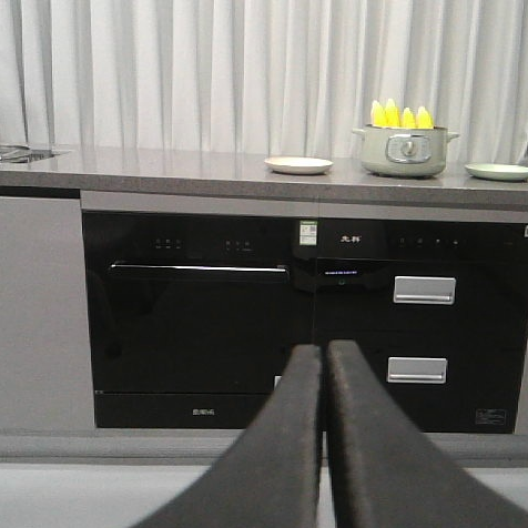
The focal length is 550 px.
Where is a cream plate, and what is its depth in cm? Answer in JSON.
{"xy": [298, 166], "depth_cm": 146.4}
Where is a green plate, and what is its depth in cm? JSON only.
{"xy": [500, 173], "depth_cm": 150.7}
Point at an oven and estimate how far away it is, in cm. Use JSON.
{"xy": [196, 317], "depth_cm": 144.3}
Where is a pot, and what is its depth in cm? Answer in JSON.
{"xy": [403, 153], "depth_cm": 145.4}
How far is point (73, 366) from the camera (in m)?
1.461
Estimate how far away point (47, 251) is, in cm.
137.3
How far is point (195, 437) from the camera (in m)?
1.545
